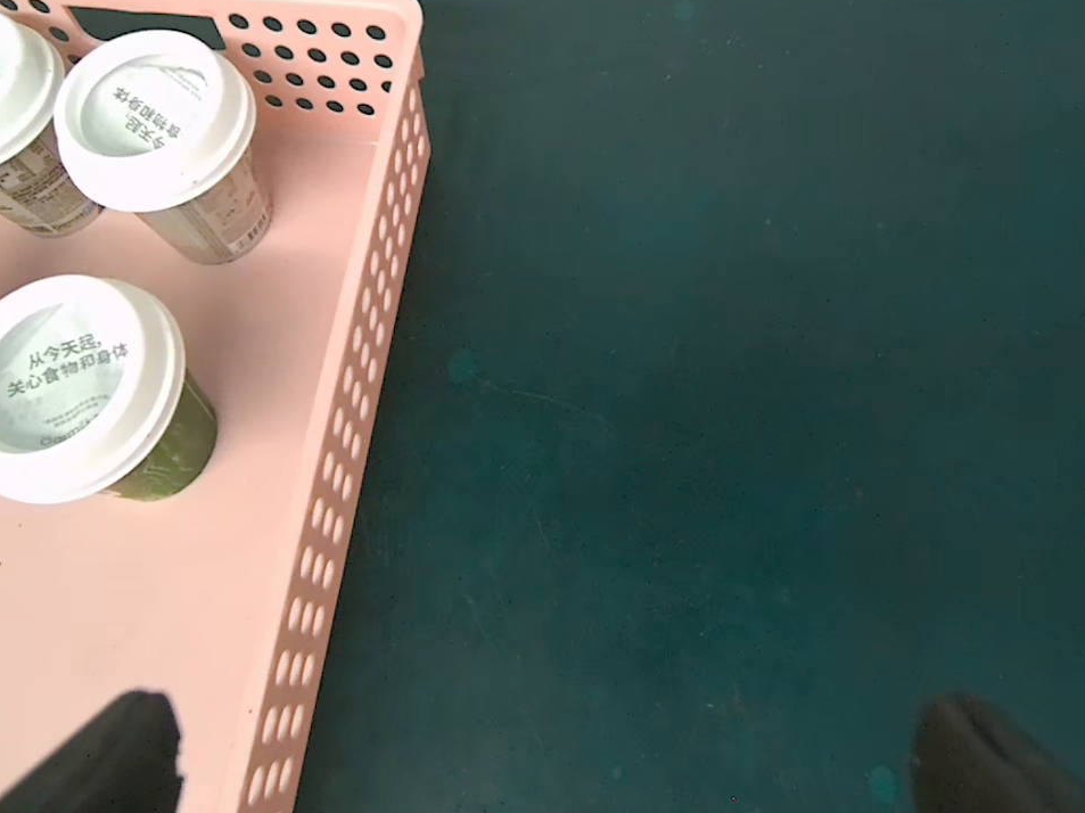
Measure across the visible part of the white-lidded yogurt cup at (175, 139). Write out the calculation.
Physical span ≈ 6.6 cm
Edges: (131, 212), (225, 58)
Span in the image = √((225 − 131)² + (212 − 58)²) = 180 px
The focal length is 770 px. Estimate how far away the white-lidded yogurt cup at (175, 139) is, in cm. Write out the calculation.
Distance = focal length × physical span ÷ span in the image = 770 × 6.6 ÷ 180 = 28.2 cm
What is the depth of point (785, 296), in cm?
34.6
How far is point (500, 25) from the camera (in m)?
0.417
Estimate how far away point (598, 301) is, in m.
0.347
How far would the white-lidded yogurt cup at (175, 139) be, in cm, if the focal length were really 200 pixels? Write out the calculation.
Distance = focal length × physical span ÷ span in the image = 200 × 6.6 ÷ 180 = 7.3 cm
